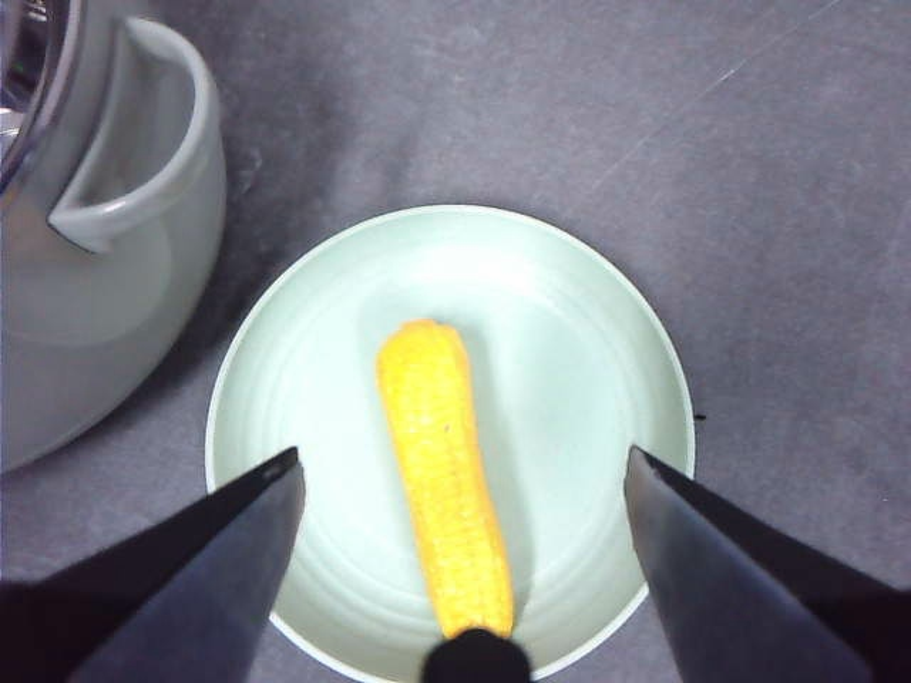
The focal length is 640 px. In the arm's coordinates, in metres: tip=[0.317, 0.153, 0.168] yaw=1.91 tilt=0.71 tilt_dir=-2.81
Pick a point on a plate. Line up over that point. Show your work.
Plate: at (577, 376)
Going straight down, the gripper lands at: (459, 509)
Error right in the image: about 0.054 m
Error up in the image: about 0.062 m
Image right, in the arm's axes = (cos(yaw), sin(yaw)) = (cos(1.91), sin(1.91)) = (-0.333, 0.943)
Image up, in the arm's axes = (-sin(yaw), cos(yaw)) = (-0.943, -0.333)
Move = error right * image right + error up * image up = 0.054 * (-0.333, 0.943) + 0.062 * (-0.943, -0.333) = (-0.076, 0.030) m
New position = tip + move = (0.317, 0.153) + (-0.076, 0.030) = (0.241, 0.183) m
Distance to move = sqrt((-0.076)^2 + 0.030^2) = 0.082 m
Lined up already (within 0.02 m)? 0.082 >= 0.02, so no
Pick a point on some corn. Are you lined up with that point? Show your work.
Corn: at (422, 363)
Going straight down, the gripper lands at: (459, 509)
Error right in the image: about -0.015 m
Error up in the image: about 0.055 m
Image right, in the arm's axes = (cos(yaw), sin(yaw)) = (cos(1.91), sin(1.91)) = (-0.333, 0.943)
Image up, in the arm's axes = (-sin(yaw), cos(yaw)) = (-0.943, -0.333)
Move = error right * image right + error up * image up = -0.015 * (-0.333, 0.943) + 0.055 * (-0.943, -0.333) = (-0.047, -0.032) m
New position = tip + move = (0.317, 0.153) + (-0.047, -0.032) = (0.270, 0.121) m
Distance to move = sqrt((-0.047)^2 + (-0.032)^2) = 0.057 m
Lined up (within 0.02 m)? 0.057 >= 0.02, so no
